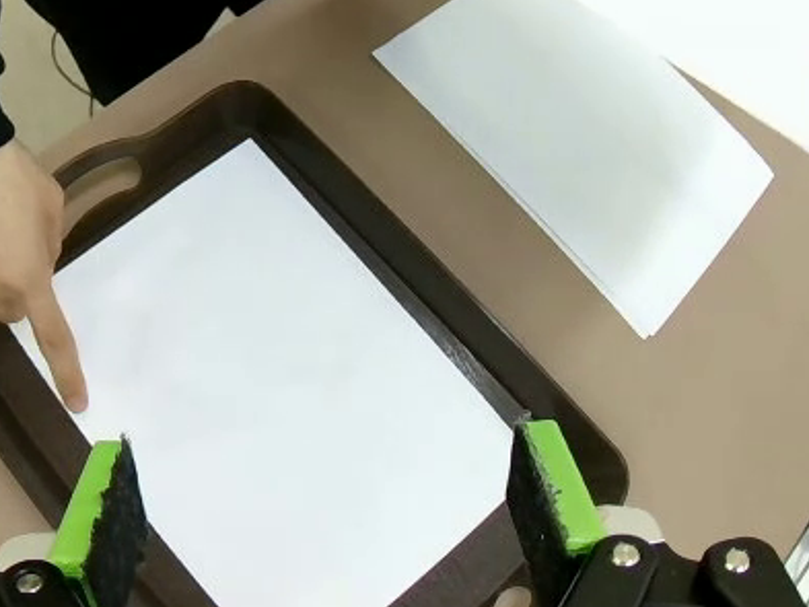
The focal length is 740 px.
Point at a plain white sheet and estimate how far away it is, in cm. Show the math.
Pixel: (289, 408)
Edge pixels: (117, 233), (417, 578)
Span in the image = sqrt((417 - 117)**2 + (578 - 233)**2) = 457 px
True span ~ 29.7 cm
Depth = focal length * true span / span in the image = 740 * 29.7 / 457 = 48.1 cm
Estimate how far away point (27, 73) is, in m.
1.539
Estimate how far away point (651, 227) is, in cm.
52.4
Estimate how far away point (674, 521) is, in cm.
44.6
